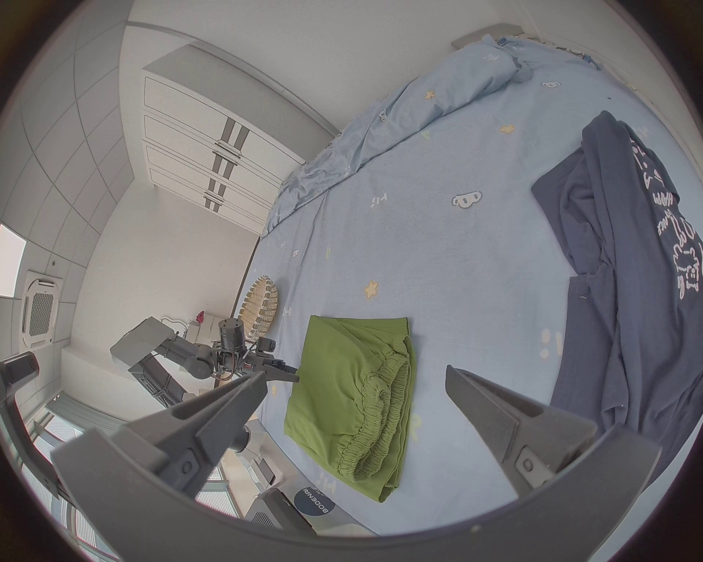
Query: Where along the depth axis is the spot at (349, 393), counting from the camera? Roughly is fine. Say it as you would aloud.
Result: Twenty-eight centimetres.
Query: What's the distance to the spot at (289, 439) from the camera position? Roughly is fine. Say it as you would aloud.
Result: Thirty-seven centimetres.
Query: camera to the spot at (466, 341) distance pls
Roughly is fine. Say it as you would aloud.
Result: Twenty-one centimetres.
